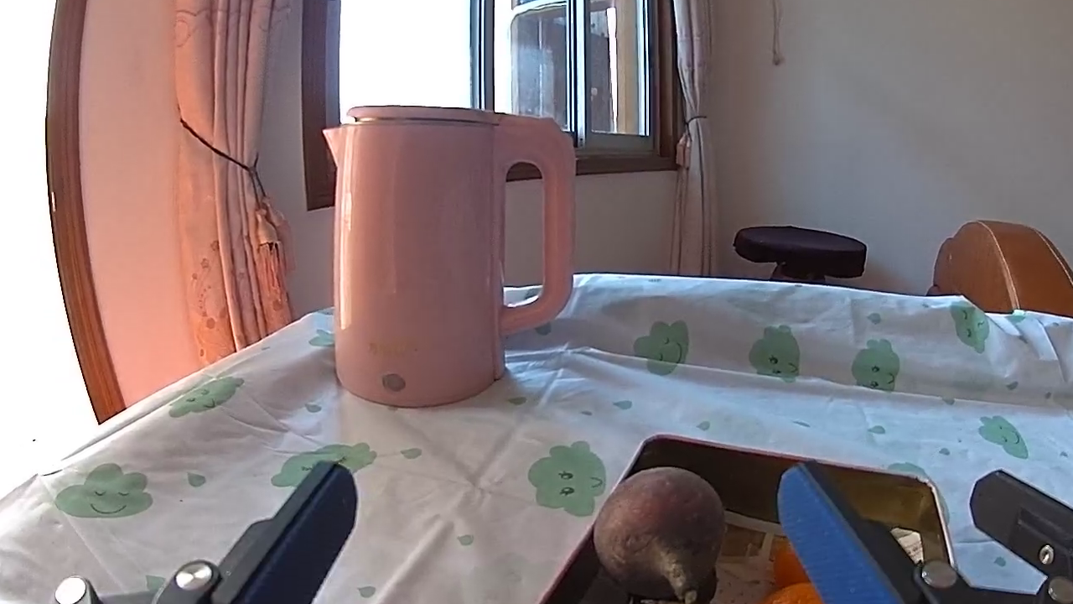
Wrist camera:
Input: A tight bounding box around the pink kettle must grow to also include the large brown fruit at x=661, y=523. Which side edge has to be pushed outward, the left or right one?
Output: right
Input: Seen from the camera, in which direction would pushing the pink kettle sideways never bring it nearer to the large brown fruit at x=661, y=523: left or right?
Output: left
Input: Suppose the large brown fruit at x=661, y=523 gets the label 'larger item' and the pink kettle gets 'smaller item'. Is that labeling mistaken?
Output: yes
Input: If claim one is that the large brown fruit at x=661, y=523 is narrower than the pink kettle and claim two is that the large brown fruit at x=661, y=523 is wider than the pink kettle, which is mistaken, claim two or claim one?
Output: claim two
Input: If a function returns true when its first argument is nearer the camera, does `check(the large brown fruit at x=661, y=523, the pink kettle)` return true?
Output: yes
Input: Does a band rising from the image's bottom edge touch the pink kettle before it touches the large brown fruit at x=661, y=523?
Output: no
